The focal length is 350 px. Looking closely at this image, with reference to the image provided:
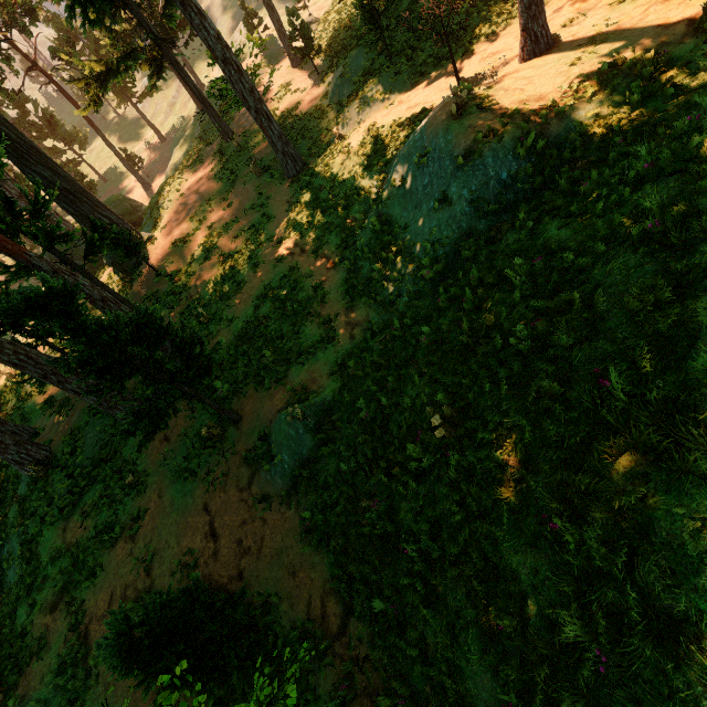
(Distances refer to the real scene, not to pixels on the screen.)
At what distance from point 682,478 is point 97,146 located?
72830mm

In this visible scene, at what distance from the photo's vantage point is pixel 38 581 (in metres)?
10.6

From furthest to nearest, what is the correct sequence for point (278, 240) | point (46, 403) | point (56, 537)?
point (46, 403)
point (278, 240)
point (56, 537)

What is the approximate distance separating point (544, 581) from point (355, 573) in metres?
4.56

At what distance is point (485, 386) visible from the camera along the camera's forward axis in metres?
5.52

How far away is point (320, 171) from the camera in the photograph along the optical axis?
1645 centimetres

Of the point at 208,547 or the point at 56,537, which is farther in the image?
the point at 56,537

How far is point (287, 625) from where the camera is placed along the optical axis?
24.8 ft

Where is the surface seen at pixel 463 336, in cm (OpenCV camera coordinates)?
(203, -32, 653)

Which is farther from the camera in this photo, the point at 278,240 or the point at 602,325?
the point at 278,240

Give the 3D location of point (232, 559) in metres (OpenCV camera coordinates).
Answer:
(-3.03, 5.16, 8.86)

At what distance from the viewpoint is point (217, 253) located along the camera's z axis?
18.4 metres

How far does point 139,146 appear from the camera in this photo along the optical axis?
48375mm

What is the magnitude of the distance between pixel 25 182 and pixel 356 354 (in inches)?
1636

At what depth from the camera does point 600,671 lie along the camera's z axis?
3.04 meters

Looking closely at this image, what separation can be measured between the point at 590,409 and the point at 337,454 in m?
6.18

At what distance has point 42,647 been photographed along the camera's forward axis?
9484 millimetres

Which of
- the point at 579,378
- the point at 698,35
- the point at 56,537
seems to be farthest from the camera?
the point at 56,537

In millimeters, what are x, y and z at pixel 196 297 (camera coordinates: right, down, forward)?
(-7529, -2668, 16906)

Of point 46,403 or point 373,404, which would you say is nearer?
point 373,404

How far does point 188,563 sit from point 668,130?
1404 centimetres

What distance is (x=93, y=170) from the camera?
46094 millimetres

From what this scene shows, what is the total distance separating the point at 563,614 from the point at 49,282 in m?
9.58
